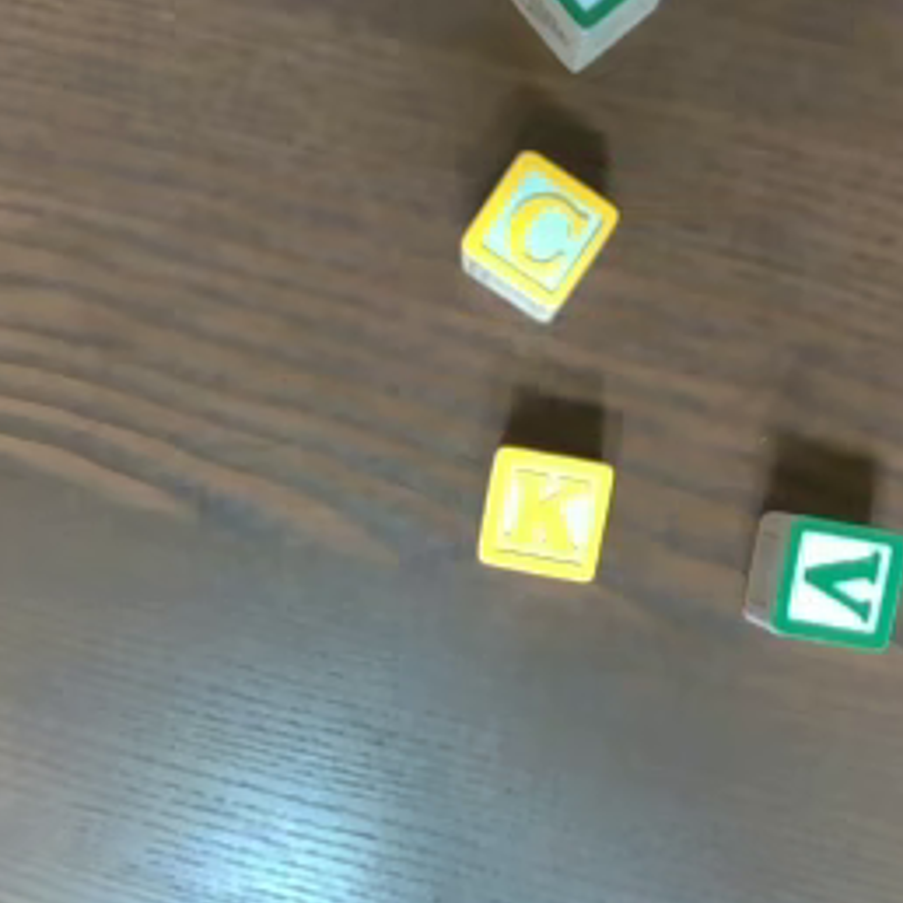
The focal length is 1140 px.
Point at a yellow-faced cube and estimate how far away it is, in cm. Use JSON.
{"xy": [533, 239], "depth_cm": 28.5}
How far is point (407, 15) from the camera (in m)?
0.31
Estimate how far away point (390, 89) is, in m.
0.31
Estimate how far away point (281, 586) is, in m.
0.33
